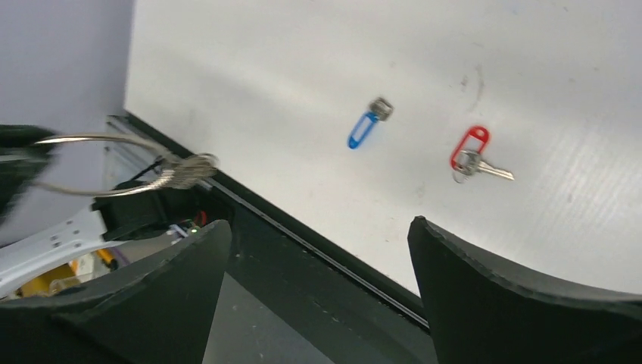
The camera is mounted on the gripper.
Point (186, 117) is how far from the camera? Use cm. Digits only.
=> 55.4
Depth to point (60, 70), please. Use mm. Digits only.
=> 590
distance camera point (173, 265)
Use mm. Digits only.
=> 93
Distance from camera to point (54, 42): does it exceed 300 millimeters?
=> Yep.
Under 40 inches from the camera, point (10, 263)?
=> Yep.
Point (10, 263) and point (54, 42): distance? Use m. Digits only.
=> 0.381
